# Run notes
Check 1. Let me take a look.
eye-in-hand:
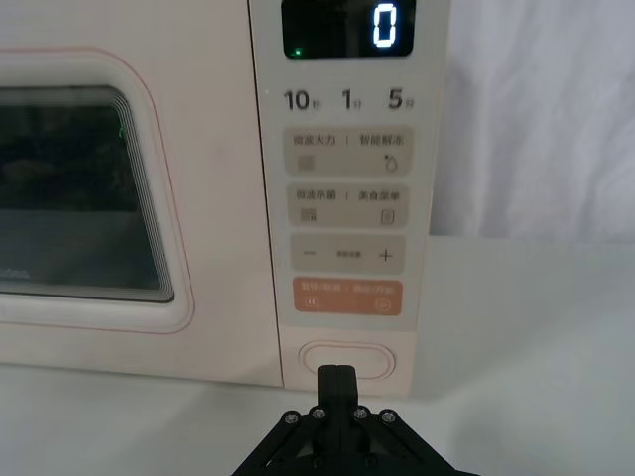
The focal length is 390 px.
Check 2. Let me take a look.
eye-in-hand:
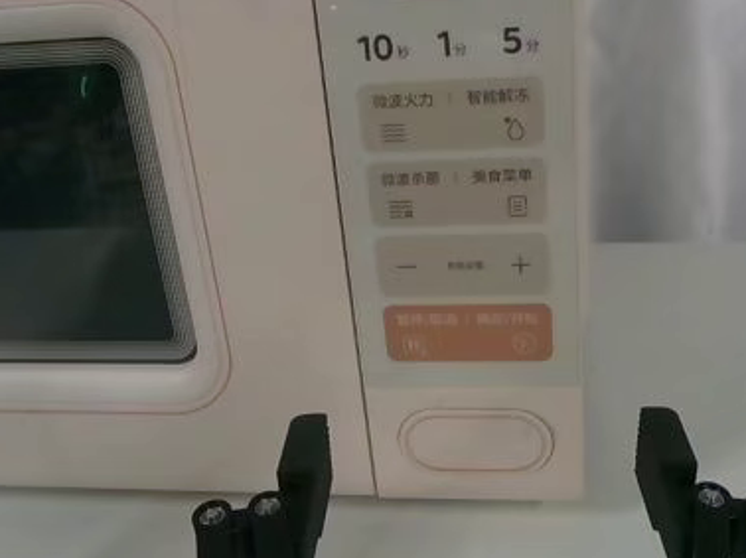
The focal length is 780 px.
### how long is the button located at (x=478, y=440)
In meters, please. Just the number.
0.057

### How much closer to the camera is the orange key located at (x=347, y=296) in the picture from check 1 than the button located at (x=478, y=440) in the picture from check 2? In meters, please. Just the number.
0.076

